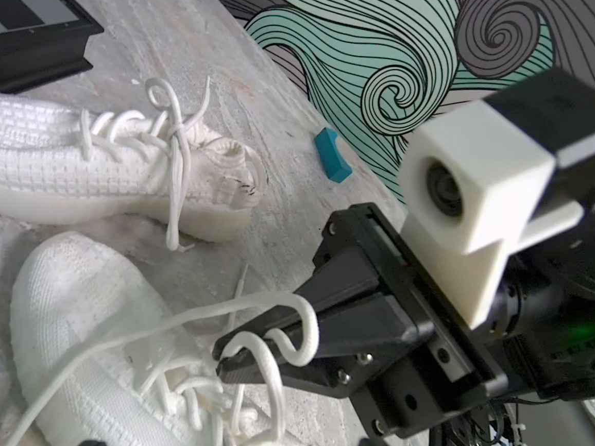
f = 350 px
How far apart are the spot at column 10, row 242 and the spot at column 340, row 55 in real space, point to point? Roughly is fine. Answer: About 61 cm.
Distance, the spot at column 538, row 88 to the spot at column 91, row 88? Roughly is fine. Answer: 32 cm or so.
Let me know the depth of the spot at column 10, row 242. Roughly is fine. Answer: Roughly 19 cm.
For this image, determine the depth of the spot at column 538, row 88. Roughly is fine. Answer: 13 cm.
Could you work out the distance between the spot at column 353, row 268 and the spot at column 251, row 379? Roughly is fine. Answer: approx 7 cm
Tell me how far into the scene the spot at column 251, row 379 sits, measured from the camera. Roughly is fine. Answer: 16 cm.
